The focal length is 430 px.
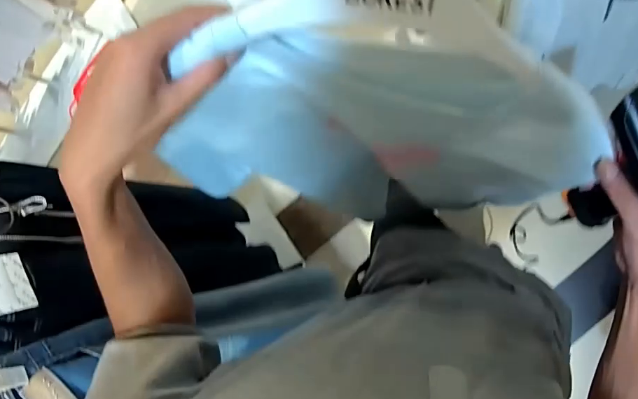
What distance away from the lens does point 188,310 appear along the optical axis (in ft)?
1.307

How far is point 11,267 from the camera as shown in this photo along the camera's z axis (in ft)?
1.576

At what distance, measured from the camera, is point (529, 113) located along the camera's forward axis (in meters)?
0.268

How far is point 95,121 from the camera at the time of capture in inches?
9.33

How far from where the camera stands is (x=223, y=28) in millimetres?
240

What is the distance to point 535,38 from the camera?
0.306 meters

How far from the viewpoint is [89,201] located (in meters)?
0.259

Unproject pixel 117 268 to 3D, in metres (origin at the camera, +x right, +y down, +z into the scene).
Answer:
(-0.157, 0.052, 0.307)

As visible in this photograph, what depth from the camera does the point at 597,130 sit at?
9.79 inches

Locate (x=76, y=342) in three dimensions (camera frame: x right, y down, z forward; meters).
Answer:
(-0.301, 0.173, 0.448)

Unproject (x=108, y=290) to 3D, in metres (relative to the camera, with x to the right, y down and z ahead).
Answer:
(-0.178, 0.075, 0.327)

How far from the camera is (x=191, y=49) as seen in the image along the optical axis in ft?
0.830
